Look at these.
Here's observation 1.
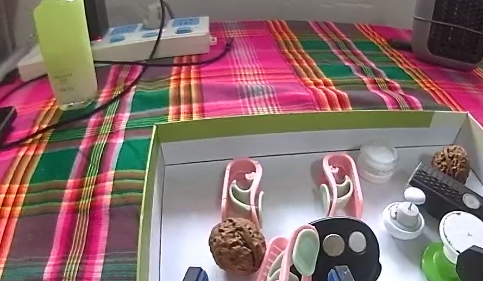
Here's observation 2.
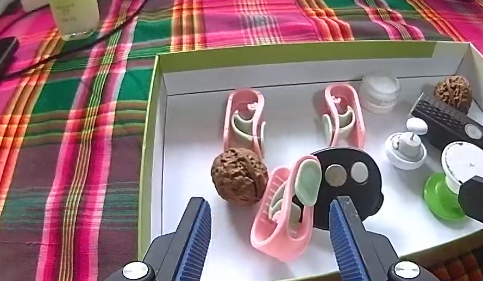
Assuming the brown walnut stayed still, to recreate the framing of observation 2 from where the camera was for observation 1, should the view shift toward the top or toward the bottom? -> Toward the bottom.
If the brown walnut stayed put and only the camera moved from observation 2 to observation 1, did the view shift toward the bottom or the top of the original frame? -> The top.
